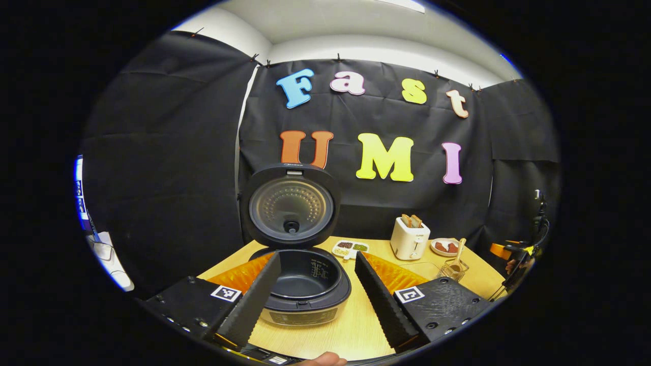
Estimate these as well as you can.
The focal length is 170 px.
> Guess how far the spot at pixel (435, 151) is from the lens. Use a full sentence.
Measured from the camera, the spot at pixel (435, 151) is 84.1 centimetres away.
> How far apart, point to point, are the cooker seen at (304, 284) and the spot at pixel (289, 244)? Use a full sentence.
The spot at pixel (289, 244) lies at a distance from the cooker seen at (304, 284) of about 15.2 centimetres.
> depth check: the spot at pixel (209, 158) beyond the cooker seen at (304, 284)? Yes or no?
Yes
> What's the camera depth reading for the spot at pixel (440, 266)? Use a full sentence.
The spot at pixel (440, 266) sits 46.6 centimetres from the camera.
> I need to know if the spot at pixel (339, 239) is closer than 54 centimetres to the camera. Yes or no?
No
